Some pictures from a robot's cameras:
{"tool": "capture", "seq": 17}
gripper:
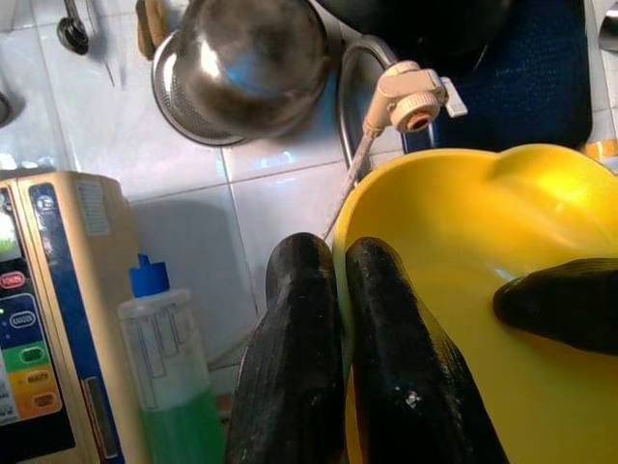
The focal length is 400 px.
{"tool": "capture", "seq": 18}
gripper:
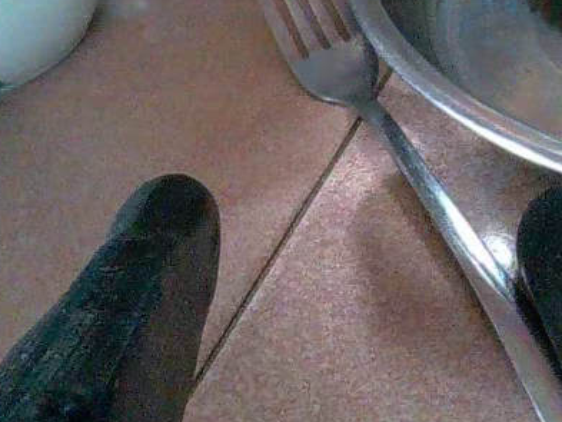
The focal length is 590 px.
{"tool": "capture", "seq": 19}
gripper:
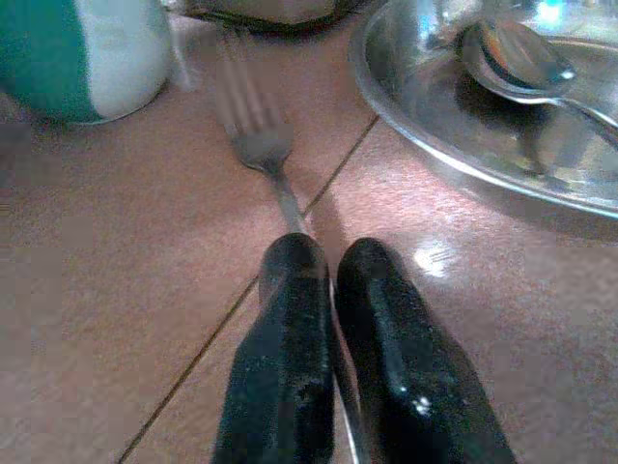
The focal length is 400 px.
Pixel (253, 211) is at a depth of 0.137 meters.
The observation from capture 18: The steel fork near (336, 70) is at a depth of 0.154 meters.
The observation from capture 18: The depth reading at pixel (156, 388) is 0.074 meters.
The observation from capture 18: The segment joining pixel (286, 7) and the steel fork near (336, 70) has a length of 0.038 meters.
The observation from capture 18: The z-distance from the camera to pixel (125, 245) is 0.082 meters.
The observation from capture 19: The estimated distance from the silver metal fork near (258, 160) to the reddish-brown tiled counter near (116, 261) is 0.063 meters.
